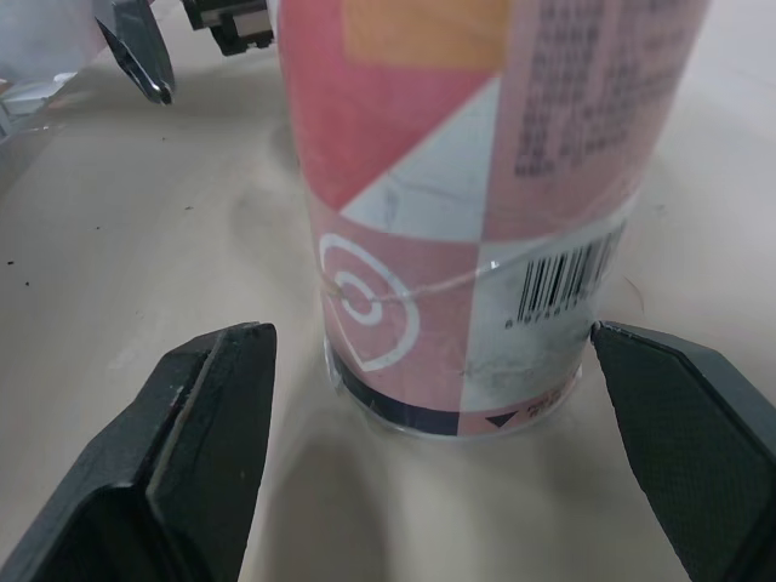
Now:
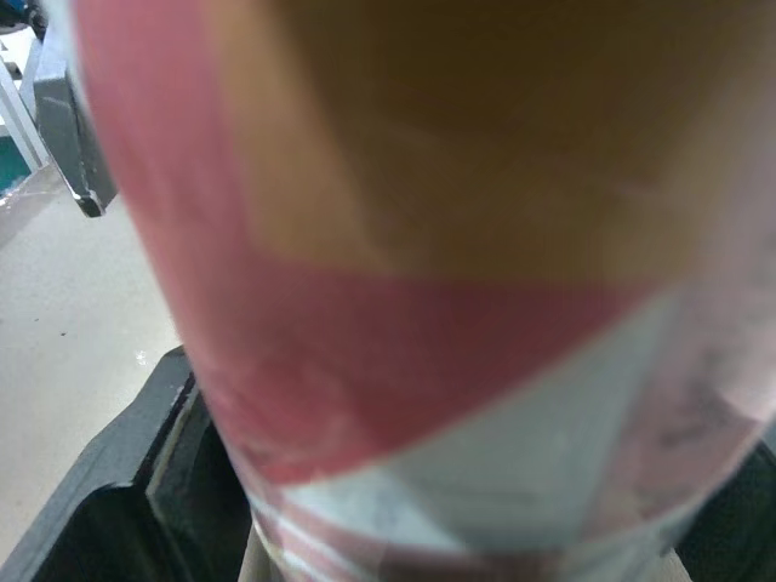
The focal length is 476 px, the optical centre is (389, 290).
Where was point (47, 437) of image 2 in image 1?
[168, 297]
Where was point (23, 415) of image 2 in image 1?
[144, 284]
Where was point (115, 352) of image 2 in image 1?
[198, 243]
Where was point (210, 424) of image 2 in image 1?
on the gripper
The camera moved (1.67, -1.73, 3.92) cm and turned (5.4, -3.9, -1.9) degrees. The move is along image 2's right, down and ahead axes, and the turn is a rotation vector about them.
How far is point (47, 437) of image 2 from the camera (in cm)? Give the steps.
Same point in image 1: (168, 297)
Lens distortion: small
Without the rotation = (168, 297) rotated by (-5.4, 3.9, 1.9) degrees = (204, 335)
Parallax in x = 204 - 47 = 157 px
Pixels from centre = 204 - 389 = -185 px
Depth = (focal length * move right - pixels from centre * move ahead) / parallax = (476 * 1.67 - (-185) * 3.92) / 157 = (794.92 - (-725.2)) / 157 = 1520.12 / 157 = 9.7 cm
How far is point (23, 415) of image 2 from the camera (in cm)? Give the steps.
Same point in image 1: (144, 284)
Lens distortion: small
Without the rotation = (144, 284) rotated by (-5.4, 3.9, 1.9) degrees = (183, 321)
Parallax in x = 183 - 23 = 160 px
Pixels from centre = 183 - 389 = -206 px
Depth = (focal length * move right - pixels from centre * move ahead) / parallax = (476 * 1.67 - (-206) * 3.92) / 160 = (794.92 - (-807.52)) / 160 = 1602.44 / 160 = 10.0 cm
